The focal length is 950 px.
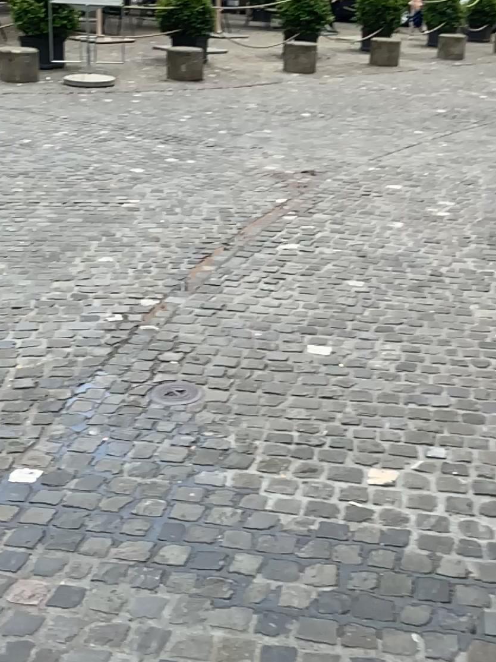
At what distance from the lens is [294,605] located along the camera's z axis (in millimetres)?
2397

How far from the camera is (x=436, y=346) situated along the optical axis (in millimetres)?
4137

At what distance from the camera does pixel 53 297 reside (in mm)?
4619

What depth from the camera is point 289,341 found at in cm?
415

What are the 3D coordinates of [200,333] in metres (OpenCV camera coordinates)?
(-0.21, 0.01, 4.23)

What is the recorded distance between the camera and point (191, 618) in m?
2.34

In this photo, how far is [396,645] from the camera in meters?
2.24

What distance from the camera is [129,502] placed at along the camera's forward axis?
2.86 meters

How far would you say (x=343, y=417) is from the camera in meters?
3.45

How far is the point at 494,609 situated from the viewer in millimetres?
2376

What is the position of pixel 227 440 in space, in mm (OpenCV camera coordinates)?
(-71, 376, 3268)

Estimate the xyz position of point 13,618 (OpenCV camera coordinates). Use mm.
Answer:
(-571, 700, 2316)
